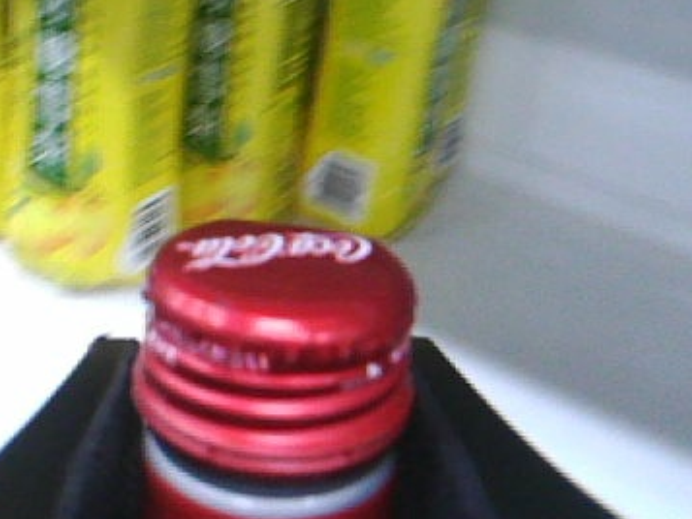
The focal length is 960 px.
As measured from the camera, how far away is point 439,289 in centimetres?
45.8

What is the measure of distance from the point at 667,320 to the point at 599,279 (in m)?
0.04

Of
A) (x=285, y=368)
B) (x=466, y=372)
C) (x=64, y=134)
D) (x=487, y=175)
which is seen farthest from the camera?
(x=487, y=175)

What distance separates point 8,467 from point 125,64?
268 mm

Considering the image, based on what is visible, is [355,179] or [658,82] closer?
[355,179]

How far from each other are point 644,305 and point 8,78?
1.044 feet

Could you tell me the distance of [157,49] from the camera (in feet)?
1.12

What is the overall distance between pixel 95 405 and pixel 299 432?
0.02 meters

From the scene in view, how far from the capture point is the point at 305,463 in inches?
3.30

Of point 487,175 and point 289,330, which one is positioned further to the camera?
point 487,175

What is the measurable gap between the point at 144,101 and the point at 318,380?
0.924 feet

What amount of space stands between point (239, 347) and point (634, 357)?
389 millimetres

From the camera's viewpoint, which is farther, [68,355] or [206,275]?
[68,355]

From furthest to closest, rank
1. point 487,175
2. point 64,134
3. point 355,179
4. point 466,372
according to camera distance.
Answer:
point 487,175 > point 355,179 > point 466,372 > point 64,134

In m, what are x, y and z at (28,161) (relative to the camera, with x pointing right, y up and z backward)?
(-0.122, 0.037, -0.357)

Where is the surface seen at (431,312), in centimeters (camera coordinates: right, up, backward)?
(3.8, -2.4, -43.8)

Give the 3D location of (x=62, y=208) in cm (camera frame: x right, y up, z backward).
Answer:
(-10.8, 1.9, -35.9)

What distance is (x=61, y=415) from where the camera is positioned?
9.1 cm

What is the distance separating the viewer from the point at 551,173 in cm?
54.4

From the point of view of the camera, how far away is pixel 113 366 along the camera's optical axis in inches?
4.00

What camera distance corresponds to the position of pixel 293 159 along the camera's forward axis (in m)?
0.44

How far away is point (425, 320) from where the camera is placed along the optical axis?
0.43 metres

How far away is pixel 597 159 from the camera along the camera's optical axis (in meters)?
0.53
